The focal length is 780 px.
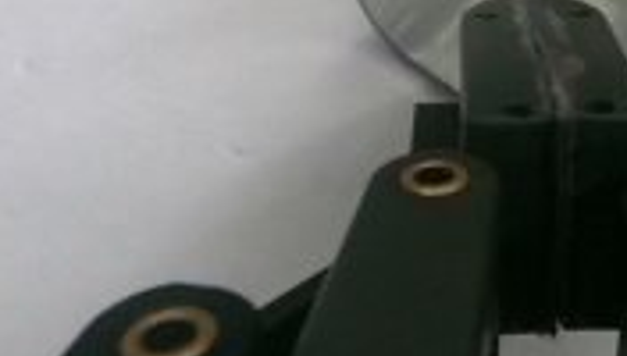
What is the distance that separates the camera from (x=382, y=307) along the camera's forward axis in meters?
0.062

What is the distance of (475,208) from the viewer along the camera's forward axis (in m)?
0.073

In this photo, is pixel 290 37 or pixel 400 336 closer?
pixel 400 336

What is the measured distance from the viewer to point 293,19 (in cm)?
13.8

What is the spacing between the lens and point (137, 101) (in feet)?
0.431

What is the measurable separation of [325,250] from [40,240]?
40 millimetres

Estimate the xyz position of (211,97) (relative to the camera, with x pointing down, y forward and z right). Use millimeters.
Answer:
(-13, 132, -16)

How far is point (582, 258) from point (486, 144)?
0.055 ft

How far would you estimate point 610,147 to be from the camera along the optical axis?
0.264ft

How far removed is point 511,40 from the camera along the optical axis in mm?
98

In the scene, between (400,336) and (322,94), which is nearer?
(400,336)

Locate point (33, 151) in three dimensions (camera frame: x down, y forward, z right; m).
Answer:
(-0.004, 0.128, -0.041)

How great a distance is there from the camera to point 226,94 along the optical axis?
0.132m

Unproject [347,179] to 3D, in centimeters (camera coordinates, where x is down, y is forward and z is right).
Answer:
(0.0, 12.4, 0.6)

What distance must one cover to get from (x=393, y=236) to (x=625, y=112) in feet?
0.102

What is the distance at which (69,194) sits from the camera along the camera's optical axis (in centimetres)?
12.5

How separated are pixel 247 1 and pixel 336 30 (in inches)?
0.65

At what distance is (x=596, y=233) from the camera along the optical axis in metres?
0.082

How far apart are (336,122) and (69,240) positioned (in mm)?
42

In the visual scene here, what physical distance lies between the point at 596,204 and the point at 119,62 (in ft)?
0.277
